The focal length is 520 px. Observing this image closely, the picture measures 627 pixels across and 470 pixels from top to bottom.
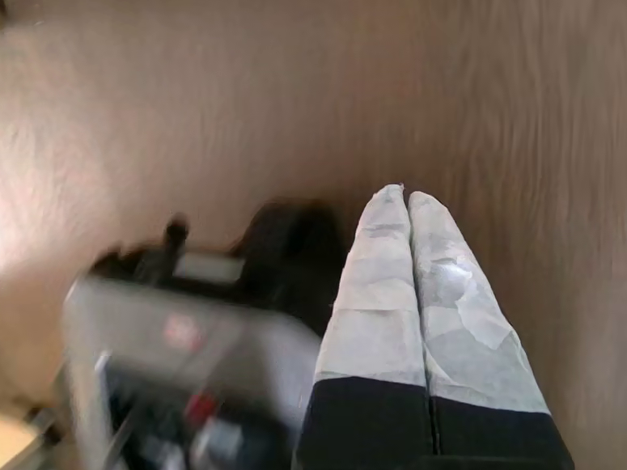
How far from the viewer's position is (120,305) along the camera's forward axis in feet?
1.637

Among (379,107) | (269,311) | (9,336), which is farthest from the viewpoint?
(9,336)

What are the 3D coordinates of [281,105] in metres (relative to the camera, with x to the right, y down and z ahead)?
(-0.036, -0.154, 0.628)

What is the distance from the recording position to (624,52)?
444 mm

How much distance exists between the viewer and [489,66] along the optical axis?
502 mm

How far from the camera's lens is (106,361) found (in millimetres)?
530

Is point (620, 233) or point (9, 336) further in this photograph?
point (9, 336)

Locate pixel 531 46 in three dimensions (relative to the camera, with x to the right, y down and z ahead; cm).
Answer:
(20.7, -17.8, 47.7)

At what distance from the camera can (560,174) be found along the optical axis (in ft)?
1.683

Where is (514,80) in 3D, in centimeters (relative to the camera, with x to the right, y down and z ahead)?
(19.7, -15.2, 49.7)

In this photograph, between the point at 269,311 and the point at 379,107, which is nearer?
the point at 269,311

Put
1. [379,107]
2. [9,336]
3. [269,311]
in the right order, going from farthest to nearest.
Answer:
1. [9,336]
2. [379,107]
3. [269,311]

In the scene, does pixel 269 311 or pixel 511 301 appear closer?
pixel 269 311

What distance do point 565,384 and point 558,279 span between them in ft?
0.483

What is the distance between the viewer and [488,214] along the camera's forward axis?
56.6 cm

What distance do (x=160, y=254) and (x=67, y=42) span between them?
0.385 meters

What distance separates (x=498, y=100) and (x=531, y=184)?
9.5cm

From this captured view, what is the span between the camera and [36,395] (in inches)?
46.46

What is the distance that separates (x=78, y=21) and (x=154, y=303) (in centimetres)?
44.9

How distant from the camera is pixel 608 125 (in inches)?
18.66

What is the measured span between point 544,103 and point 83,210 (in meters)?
0.704

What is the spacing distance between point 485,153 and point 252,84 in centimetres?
28.5

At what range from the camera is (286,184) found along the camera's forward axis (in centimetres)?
67.2
